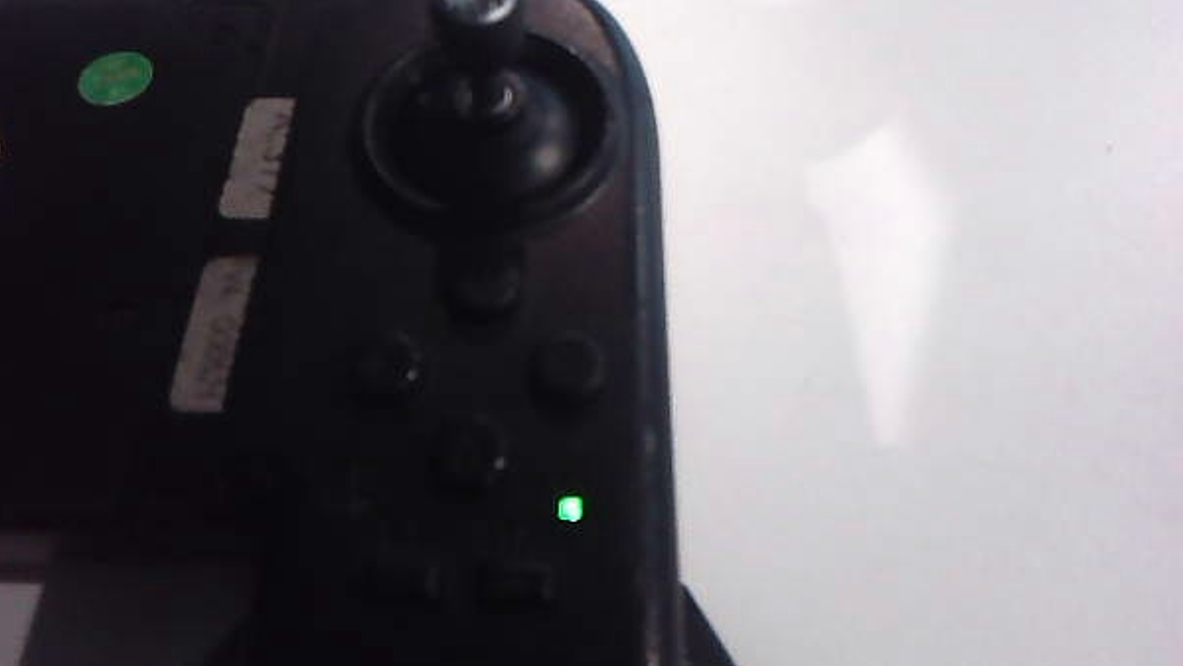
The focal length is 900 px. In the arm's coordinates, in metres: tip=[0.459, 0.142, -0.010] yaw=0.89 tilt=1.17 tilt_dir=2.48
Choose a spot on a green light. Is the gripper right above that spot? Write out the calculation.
Green light: at (569, 510)
Spot straight below the gripper: (478, 597)
Offset right in the image ≈ 0.011 m
Offset up in the image ≈ 0.002 m
Image right, in the arm's axes = (cos(yaw), sin(yaw)) = (cos(0.89), sin(0.89)) = (0.629, 0.777)
Image up, in the arm's axes = (-sin(yaw), cos(yaw)) = (-0.777, 0.629)
Move = offset right × image right + offset up × image up = 0.011 × (0.629, 0.777) + 0.002 × (-0.777, 0.629) = (0.005, 0.010) m
New position = tip + move = (0.459, 0.142) + (0.005, 0.010) = (0.464, 0.152) m
Length of the move = √(0.005² + 0.010²) = 0.011 m
Lined up (within 0.02 m)? 0.011 < 0.02, so yes
